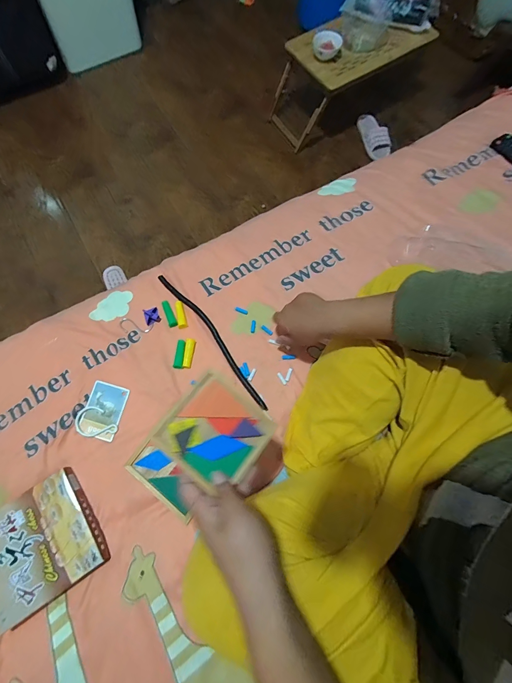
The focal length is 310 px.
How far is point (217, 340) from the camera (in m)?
0.62
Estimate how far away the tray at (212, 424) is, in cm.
34.9
